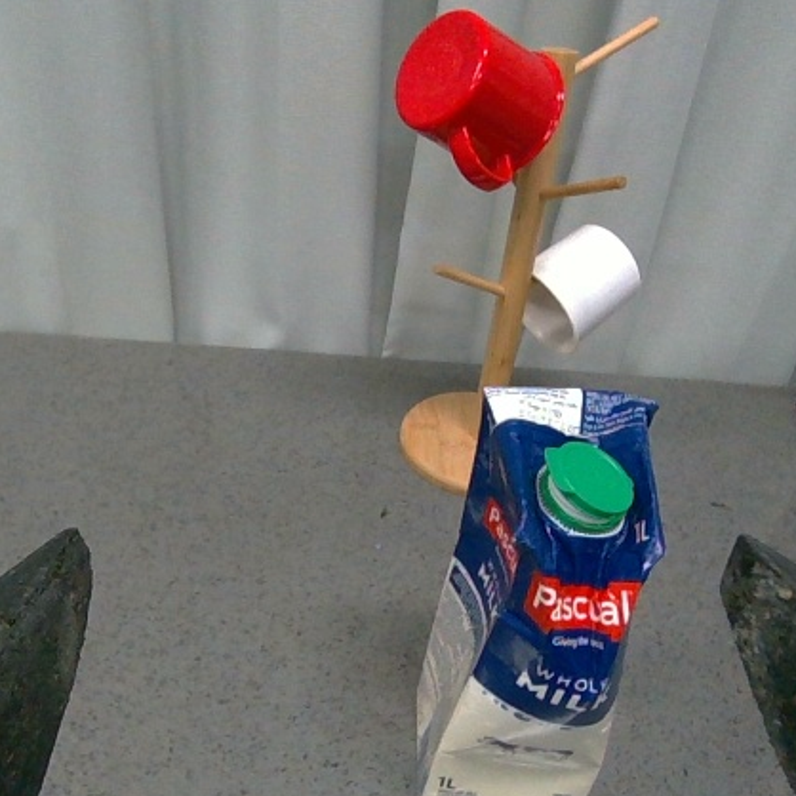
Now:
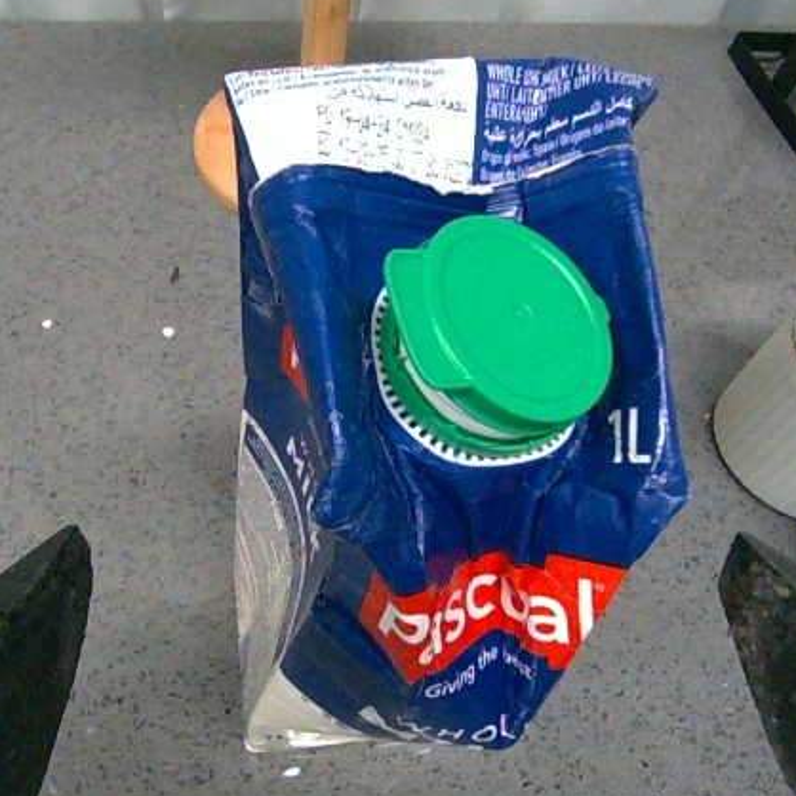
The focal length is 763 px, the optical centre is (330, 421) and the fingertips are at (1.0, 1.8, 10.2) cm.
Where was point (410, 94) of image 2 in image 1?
[554, 399]
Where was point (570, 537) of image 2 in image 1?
[618, 573]
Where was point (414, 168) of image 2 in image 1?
[556, 426]
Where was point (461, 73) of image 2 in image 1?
[575, 393]
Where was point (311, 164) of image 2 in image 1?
[517, 419]
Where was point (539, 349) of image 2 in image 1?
[602, 487]
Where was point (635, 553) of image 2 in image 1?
[643, 576]
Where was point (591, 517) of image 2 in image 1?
[626, 563]
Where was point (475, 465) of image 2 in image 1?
[577, 535]
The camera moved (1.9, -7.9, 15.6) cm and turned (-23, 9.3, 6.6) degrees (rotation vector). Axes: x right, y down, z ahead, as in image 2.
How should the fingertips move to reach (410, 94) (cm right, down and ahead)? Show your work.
Match in image 1: (554, 399)
Lens distortion: small, but the point shifts too little to triangulate reliably
Estimated depth ~ 11.2 cm
Right of the camera = (x - centre x) * depth / focal length = (410 - 330) * 11.2 / 763 = 1.2 cm
Down from the camera = (y - centre y) * depth / focal length = (94 - 421) * 11.2 / 763 = -4.8 cm
Offset = (right, down, depth) - fingertips = (1.2, -4.8, 11.2) - (1.0, 1.8, 10.2) = (0.2, -6.6, 1.0) cm
Would the fingertips close on that exact spot? no
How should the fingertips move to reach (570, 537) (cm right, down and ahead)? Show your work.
Match in image 1: (618, 573)
Lens distortion: small
With the camera's turn undone = (618, 573) rotated by (23, -9.3, -6.6) degrees = (482, 236)
Parallax in y = 236 - 537 = -301 px
Pixels from centre = 236 - 421 = -185 px
Depth = (focal length * move down - pixels from centre * move ahead) / parallax = (763 * (-7.9) - (-185) * 15.6) / (-301) = (-6027.7 - (-2886)) / (-301) = -3141.7 / (-301) = 10.4 cm
Right of the camera = (x - centre x) * depth / focal length = (570 - 330) * 10.4 / 763 = 3.3 cm
Down from the camera = (y - centre y) * depth / focal length = (537 - 421) * 10.4 / 763 = 1.6 cm
Offset = (right, down, depth) - fingertips = (3.3, 1.6, 10.4) - (1.0, 1.8, 10.2) = (2.3, -0.2, 0.2) cm
Would the fingertips close on that exact spot? maybe
